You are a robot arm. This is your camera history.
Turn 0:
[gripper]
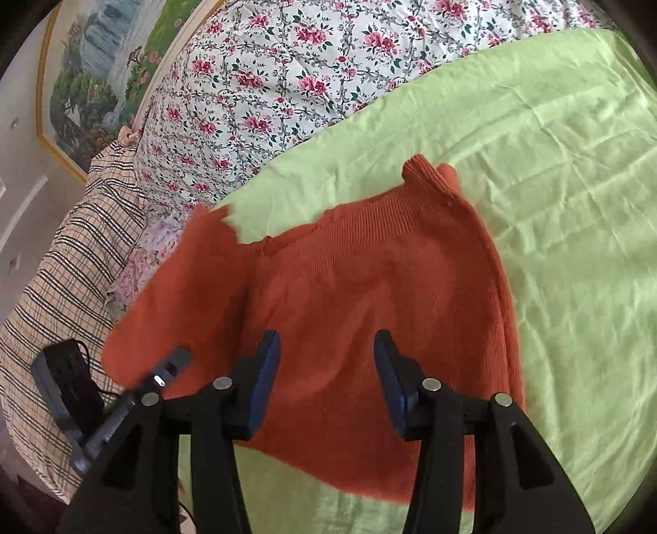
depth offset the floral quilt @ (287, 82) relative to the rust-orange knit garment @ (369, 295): 156 millimeters
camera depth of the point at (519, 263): 138 millimeters
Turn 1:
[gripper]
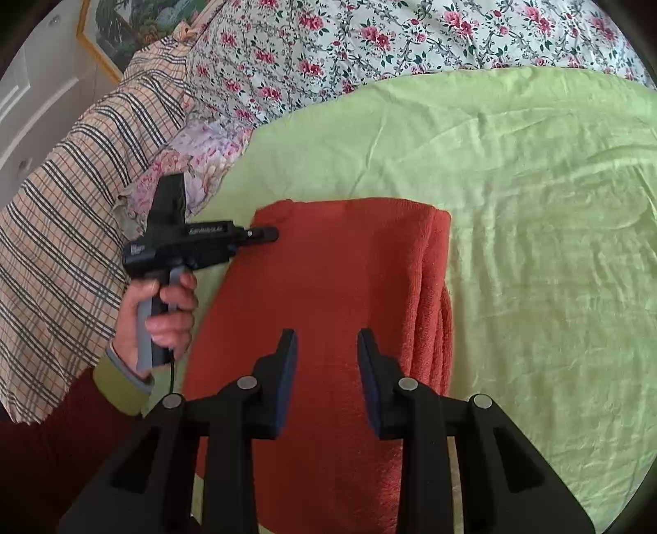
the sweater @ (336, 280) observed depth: 197 millimeters
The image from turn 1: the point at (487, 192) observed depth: 210 millimeters
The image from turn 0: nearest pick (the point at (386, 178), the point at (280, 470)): The point at (280, 470)
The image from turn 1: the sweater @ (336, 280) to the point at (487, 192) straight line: 179 millimeters
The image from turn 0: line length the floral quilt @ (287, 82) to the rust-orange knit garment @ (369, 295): 407 millimeters
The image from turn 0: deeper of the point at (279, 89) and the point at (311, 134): The point at (311, 134)
